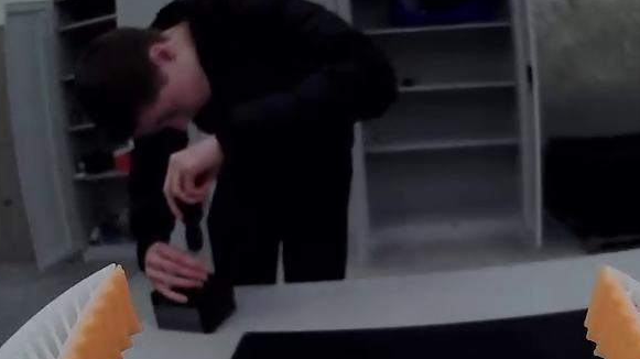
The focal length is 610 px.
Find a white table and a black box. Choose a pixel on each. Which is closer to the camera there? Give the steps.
White table: pixel (468, 292), depth ≈ 104.4 cm
Black box: pixel (193, 305), depth ≈ 93.7 cm
Comparison: 93.7 < 104.4
Answer: black box
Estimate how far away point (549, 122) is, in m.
3.925
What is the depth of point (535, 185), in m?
3.311
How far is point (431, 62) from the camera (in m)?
3.691
